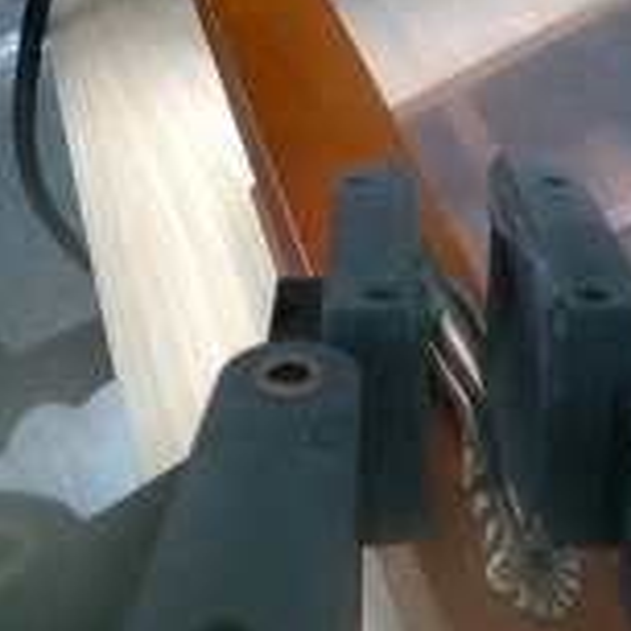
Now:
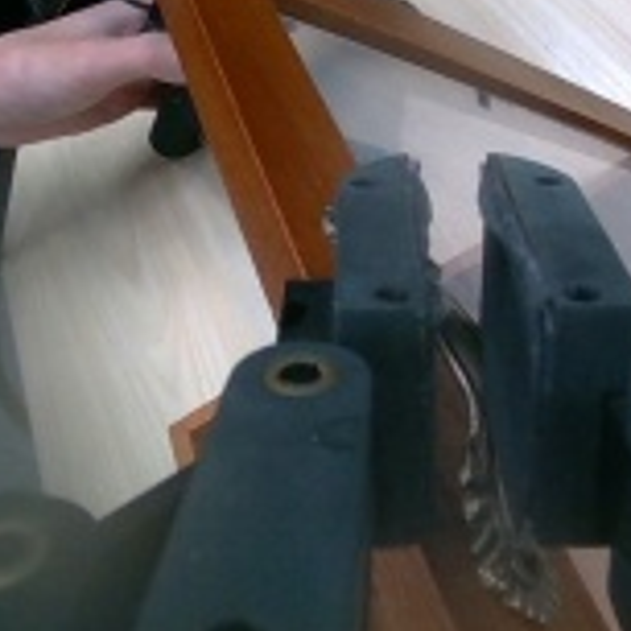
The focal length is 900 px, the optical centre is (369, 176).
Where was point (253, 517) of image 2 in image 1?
on the gripper
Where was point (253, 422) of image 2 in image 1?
on the gripper
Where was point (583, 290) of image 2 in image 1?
on the gripper
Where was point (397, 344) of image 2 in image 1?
on the gripper
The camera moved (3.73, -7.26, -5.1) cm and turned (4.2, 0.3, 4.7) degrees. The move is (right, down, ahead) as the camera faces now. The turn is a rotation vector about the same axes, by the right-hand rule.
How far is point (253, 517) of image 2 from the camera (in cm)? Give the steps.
Same point in image 1: it moves with the camera, so can't triangulate
Estimated depth ≈ 5.7 cm
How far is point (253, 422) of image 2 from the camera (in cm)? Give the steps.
Same point in image 1: it moves with the camera, so can't triangulate
Estimated depth ≈ 6.6 cm
